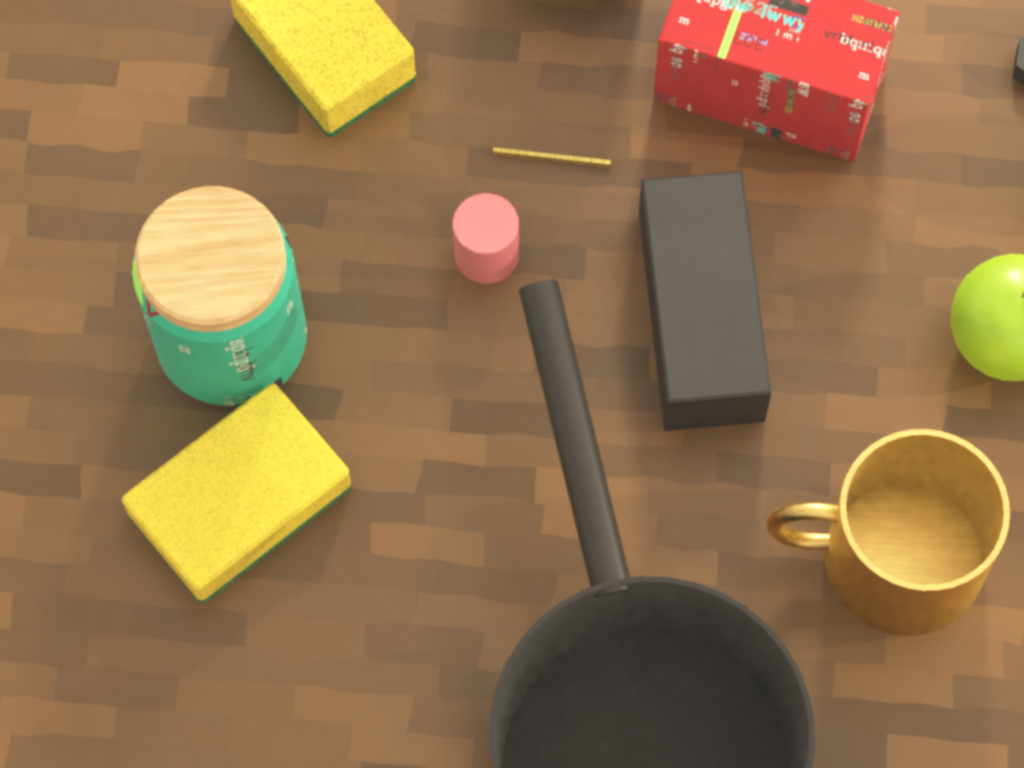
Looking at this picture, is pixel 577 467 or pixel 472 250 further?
pixel 472 250

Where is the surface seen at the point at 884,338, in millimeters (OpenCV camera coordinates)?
(216, -26, 1720)

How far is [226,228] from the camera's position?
63.34 inches

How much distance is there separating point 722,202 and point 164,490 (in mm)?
356

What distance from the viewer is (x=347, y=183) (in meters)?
1.756

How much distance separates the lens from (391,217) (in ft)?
5.736

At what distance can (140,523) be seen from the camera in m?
1.654

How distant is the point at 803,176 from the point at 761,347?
14.1 cm

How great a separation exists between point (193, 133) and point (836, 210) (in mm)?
385

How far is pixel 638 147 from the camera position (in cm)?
176.3

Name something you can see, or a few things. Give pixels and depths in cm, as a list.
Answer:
- jar [220, 294]: 159.5 cm

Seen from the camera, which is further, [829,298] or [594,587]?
[829,298]

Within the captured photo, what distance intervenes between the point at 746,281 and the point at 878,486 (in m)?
0.138

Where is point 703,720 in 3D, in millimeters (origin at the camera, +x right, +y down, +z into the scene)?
(106, 186, 1638)

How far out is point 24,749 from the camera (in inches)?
64.53

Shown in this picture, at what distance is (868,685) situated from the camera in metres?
1.648

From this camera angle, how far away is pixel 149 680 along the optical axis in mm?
1652
